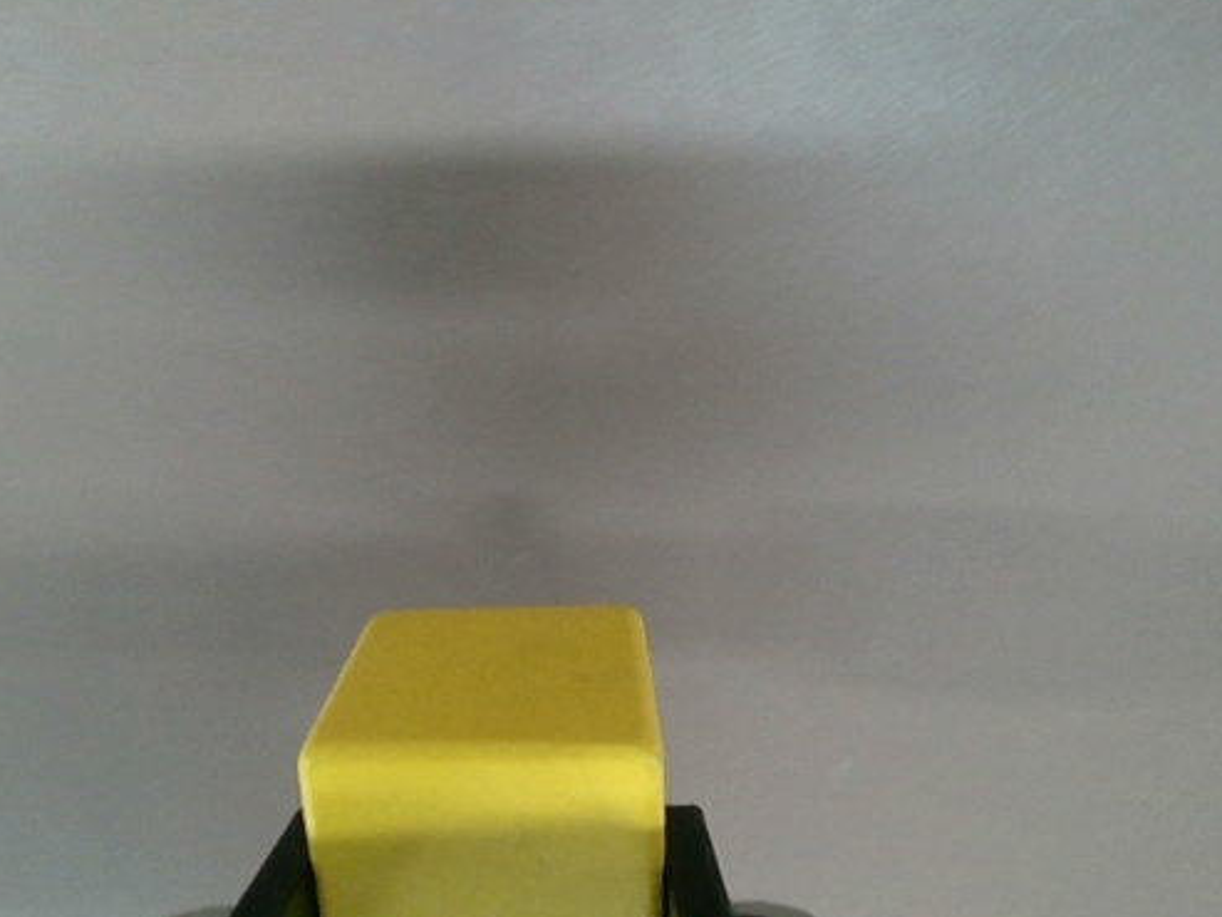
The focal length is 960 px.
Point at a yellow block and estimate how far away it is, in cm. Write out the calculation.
Position in the image: (482, 769)
Endpoints: (306, 822), (663, 822)
Span in pixels = 663 - 306 = 357 px
Real span ~ 4.9 cm
Depth = focal length * real span / span in pixels = 960 * 4.9 / 357 = 13.2 cm
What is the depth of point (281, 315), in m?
0.249
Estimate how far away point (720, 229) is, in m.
0.229
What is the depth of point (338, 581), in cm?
27.5
